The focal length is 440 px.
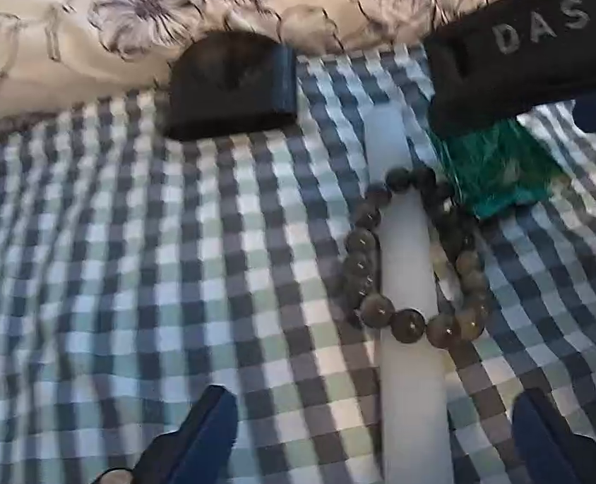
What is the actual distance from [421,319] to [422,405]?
2.9cm

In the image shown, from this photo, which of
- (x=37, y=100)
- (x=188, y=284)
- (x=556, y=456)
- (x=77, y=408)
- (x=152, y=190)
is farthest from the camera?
(x=37, y=100)

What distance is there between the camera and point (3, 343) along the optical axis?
162 mm

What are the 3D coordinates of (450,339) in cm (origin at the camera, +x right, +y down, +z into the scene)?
(5.1, 3.2, 13.7)

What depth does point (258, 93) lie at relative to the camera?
21.9 cm

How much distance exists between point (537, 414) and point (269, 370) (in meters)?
0.090

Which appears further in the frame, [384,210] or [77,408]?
[384,210]

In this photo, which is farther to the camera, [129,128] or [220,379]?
[129,128]

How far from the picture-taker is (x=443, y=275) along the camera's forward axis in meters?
0.167

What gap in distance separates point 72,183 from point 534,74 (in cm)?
22.6

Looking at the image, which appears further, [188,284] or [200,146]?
[200,146]

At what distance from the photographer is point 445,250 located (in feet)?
0.570

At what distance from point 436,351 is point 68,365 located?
138mm

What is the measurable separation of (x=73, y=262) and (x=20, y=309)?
0.034m

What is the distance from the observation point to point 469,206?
0.169 metres

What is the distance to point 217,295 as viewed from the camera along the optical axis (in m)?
0.169

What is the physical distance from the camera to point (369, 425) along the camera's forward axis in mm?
131

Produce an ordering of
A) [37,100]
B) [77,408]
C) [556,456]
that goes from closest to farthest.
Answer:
[556,456], [77,408], [37,100]

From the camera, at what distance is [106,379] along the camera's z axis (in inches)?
5.72

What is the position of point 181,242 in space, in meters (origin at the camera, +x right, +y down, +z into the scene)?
(-0.051, 0.000, 0.187)

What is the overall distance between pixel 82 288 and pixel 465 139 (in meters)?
0.179

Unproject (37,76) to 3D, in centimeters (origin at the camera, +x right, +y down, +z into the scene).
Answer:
(-16.8, -10.5, 22.5)

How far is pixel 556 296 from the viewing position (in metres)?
0.154
